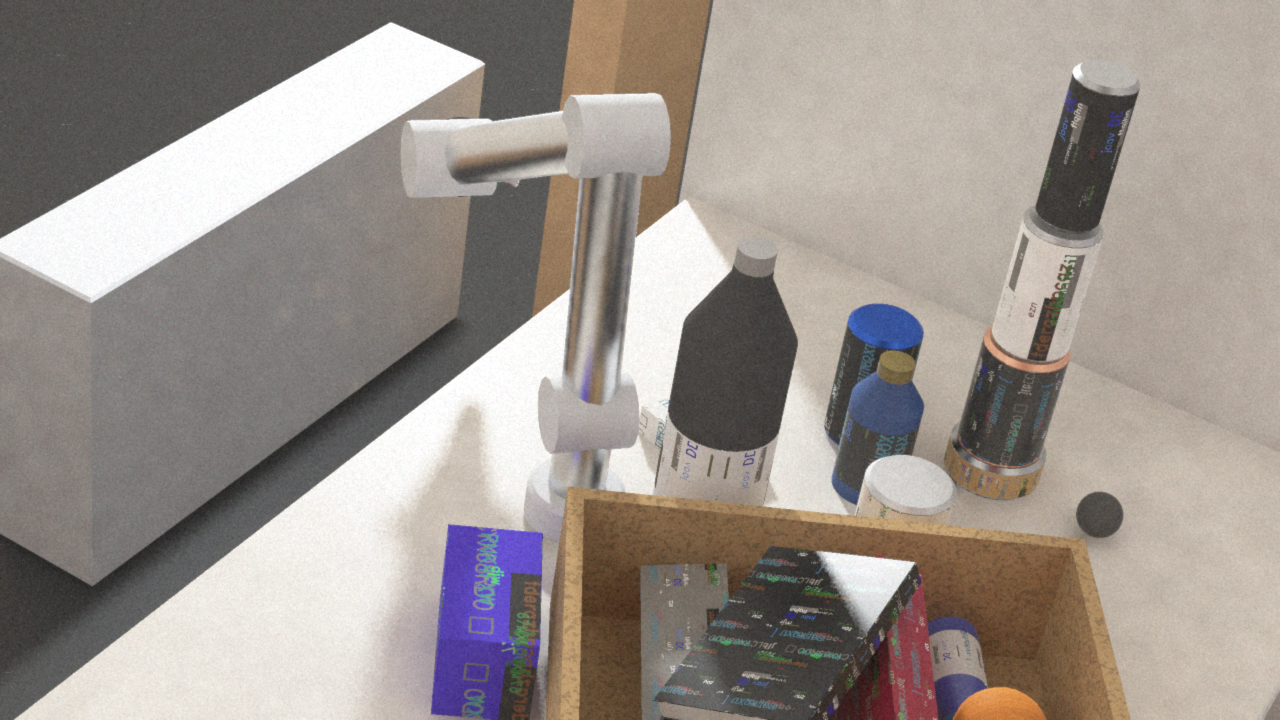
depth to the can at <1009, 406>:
1.90 m
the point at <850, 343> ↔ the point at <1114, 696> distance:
0.45 m
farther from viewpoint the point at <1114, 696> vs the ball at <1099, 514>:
The ball at <1099, 514>
